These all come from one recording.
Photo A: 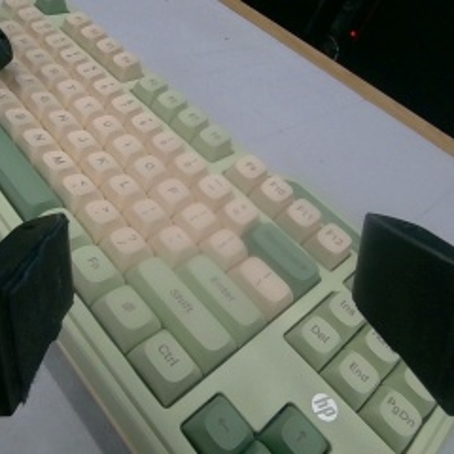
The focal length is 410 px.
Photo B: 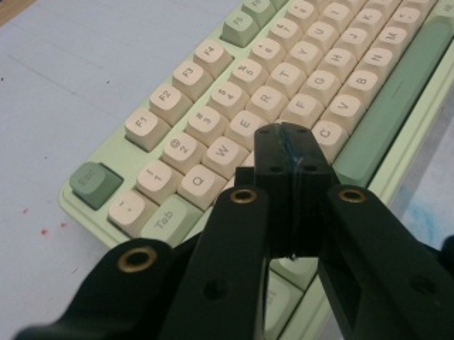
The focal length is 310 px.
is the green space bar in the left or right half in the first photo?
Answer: left
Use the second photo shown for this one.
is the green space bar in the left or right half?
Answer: right
